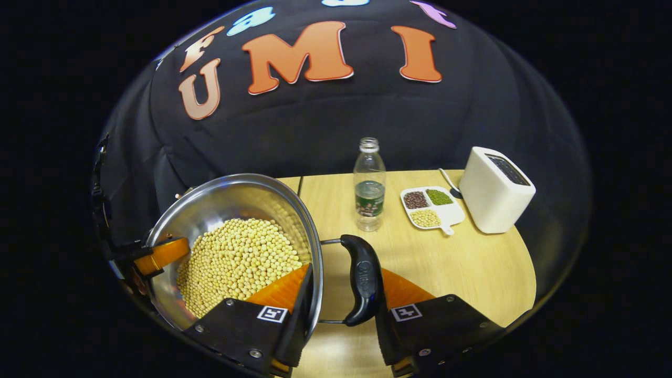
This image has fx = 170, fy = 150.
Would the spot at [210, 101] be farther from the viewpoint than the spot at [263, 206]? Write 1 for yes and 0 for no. 1
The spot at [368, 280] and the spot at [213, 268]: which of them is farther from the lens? The spot at [213, 268].
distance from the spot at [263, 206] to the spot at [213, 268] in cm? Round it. 12 cm.
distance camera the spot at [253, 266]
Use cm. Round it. 15 cm.
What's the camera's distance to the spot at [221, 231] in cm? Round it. 19 cm.
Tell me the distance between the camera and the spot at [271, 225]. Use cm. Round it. 20 cm.
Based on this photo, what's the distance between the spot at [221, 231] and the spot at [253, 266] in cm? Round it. 8 cm.
